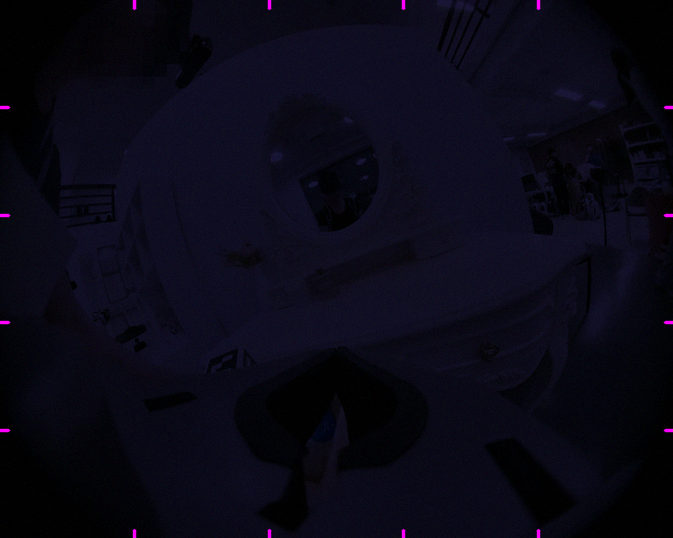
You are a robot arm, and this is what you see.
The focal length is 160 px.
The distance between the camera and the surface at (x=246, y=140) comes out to 22.5 in.
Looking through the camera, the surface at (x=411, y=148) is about 18.3 in away.
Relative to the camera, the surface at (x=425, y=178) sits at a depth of 18.9 in.
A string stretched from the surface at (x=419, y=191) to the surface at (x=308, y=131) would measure 20.0 in.
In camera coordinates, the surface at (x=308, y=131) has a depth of 21.0 in.
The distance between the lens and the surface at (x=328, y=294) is 18.0 in.
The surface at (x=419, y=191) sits 19.2 in from the camera.
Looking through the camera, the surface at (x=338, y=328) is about 11.0 in away.
